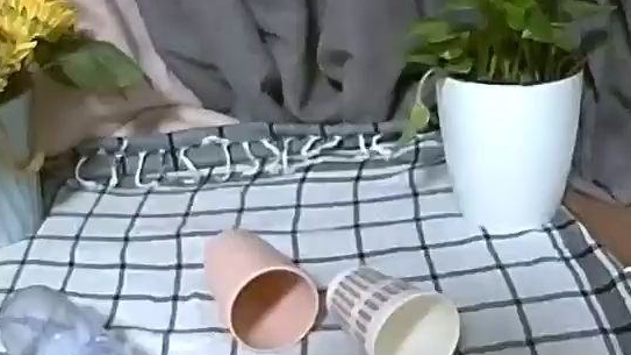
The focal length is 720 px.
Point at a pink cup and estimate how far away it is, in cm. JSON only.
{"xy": [266, 300], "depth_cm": 57.1}
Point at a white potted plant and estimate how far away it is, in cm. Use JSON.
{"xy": [506, 49], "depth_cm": 66.3}
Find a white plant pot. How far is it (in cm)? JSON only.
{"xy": [511, 137], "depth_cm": 64.9}
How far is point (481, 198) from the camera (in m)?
0.697
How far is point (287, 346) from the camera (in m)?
0.553
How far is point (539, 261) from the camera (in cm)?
64.7
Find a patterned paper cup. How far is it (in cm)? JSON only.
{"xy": [402, 321], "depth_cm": 49.7}
